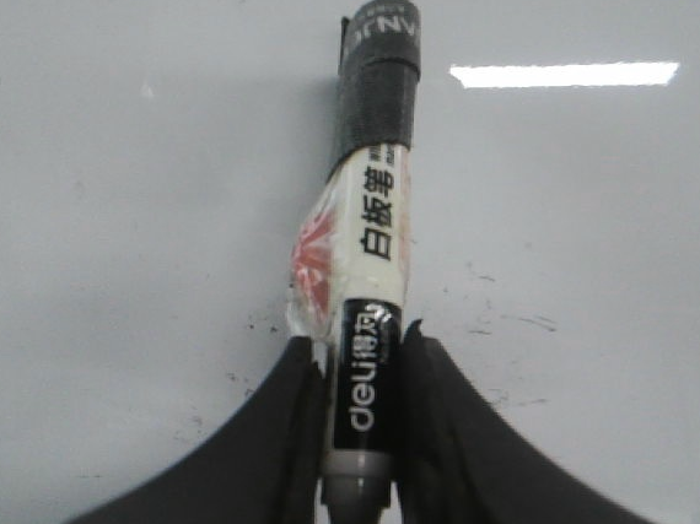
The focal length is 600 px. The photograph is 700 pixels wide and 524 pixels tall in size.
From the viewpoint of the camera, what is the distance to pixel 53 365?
0.686 feet

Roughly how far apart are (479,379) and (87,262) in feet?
0.437

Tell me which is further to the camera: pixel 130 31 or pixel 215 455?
pixel 130 31

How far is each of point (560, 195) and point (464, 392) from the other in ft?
0.341

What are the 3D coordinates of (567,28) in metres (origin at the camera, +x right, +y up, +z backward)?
(0.062, 0.067, -0.170)

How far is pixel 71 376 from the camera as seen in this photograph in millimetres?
210

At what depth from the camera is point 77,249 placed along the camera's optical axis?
198mm

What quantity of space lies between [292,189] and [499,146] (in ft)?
0.212

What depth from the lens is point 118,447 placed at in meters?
0.215

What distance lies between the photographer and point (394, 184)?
13.0cm

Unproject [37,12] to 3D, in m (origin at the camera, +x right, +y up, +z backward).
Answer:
(-0.093, 0.074, -0.181)

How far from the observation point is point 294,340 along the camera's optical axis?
0.390 ft

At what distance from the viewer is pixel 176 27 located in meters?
0.179

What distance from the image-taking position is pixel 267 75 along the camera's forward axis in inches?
7.09

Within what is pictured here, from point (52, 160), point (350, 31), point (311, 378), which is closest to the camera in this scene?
point (311, 378)

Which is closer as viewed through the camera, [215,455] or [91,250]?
[215,455]

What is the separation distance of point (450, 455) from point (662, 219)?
135 mm

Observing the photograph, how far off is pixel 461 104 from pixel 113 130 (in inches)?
4.20

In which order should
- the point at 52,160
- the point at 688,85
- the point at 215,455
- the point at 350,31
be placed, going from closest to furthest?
the point at 215,455 → the point at 350,31 → the point at 688,85 → the point at 52,160

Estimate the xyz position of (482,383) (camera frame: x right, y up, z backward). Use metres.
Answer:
(0.043, -0.040, -0.198)

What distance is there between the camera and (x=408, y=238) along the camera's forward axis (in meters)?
0.130

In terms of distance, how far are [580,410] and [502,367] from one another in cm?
2.9

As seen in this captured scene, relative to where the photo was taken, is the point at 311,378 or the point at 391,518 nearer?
the point at 311,378
